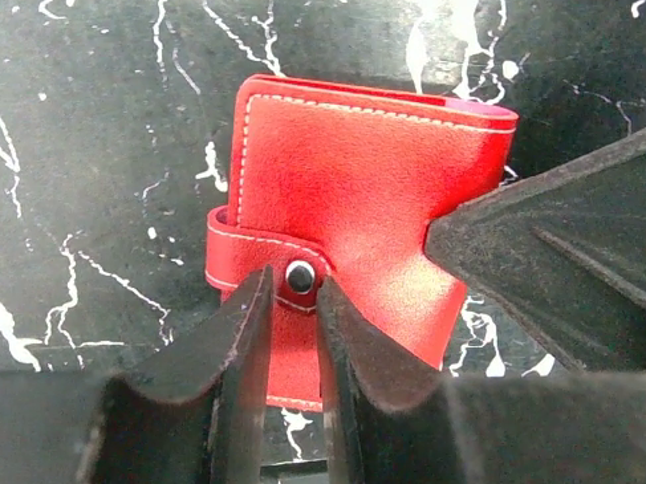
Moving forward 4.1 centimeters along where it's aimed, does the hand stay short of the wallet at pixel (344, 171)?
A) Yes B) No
B)
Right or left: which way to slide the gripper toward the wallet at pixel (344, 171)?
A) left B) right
B)
